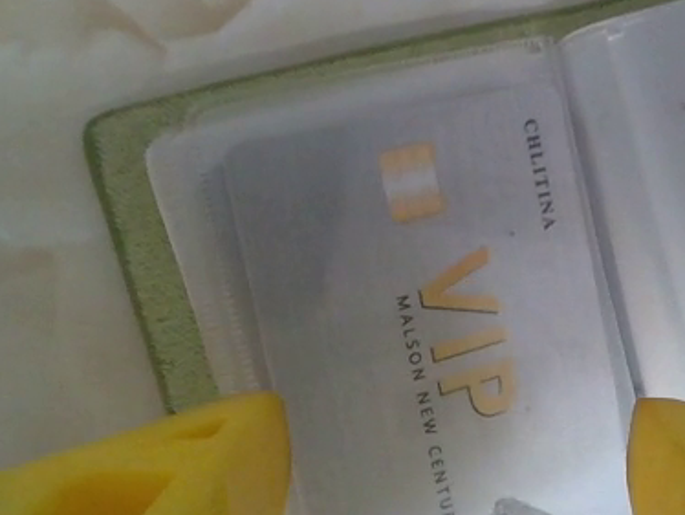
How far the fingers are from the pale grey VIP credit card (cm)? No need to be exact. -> 2
